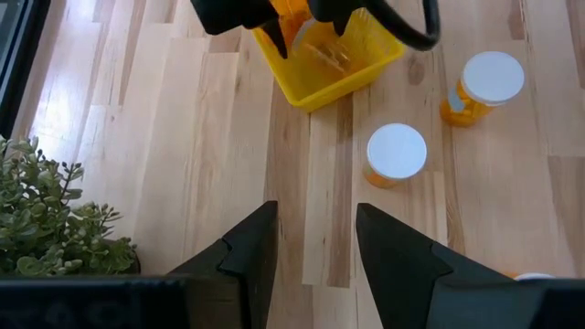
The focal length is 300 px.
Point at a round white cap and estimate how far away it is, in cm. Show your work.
Position in the image: (397, 146)
Endpoints: (367, 151), (426, 151)
Span in the image = 426 - 367 = 59 px
Real span ≈ 4.5 cm
Depth = focal length * real span / span in the image = 300 * 4.5 / 59 = 22.9 cm
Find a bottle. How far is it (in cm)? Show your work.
Position in the image: (490, 83)
Endpoints: (464, 66), (492, 108)
Span in the image = sqrt((492 - 464)^2 + (108 - 66)^2) = 50 px
Real span ≈ 4.1 cm
Depth = focal length * real span / span in the image = 300 * 4.1 / 50 = 24.6 cm
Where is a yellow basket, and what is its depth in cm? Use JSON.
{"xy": [295, 78], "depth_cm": 32.7}
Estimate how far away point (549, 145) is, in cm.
28.0
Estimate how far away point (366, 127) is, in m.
0.306
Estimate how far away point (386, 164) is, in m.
0.230
